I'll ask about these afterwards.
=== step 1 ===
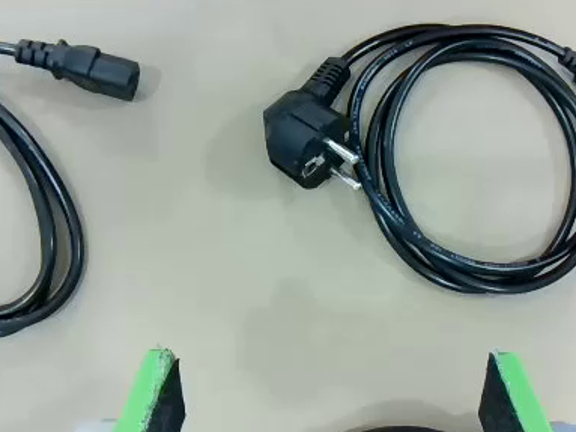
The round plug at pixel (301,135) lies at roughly 225 mm from the camera.
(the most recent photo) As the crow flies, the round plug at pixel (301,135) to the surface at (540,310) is 158 mm.
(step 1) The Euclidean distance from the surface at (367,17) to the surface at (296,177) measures 103 mm.
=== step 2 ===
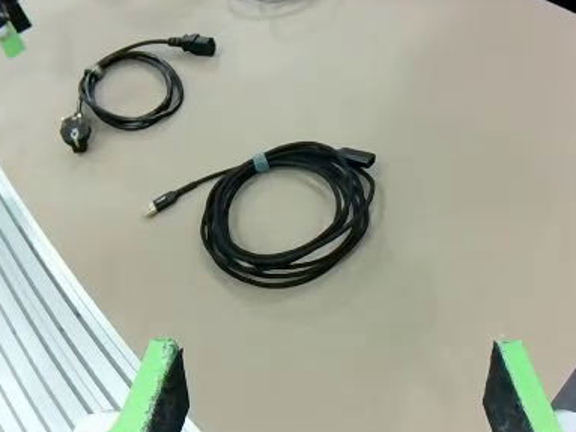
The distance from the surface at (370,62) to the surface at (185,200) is 247 mm.
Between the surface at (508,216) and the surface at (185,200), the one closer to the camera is the surface at (508,216).
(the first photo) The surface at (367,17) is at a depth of 273 mm.
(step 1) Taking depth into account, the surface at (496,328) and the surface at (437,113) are 115 mm apart.
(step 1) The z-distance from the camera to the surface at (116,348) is 239 mm.
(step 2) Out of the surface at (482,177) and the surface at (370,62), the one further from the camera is the surface at (370,62).
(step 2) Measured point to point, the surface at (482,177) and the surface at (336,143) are 142 mm apart.
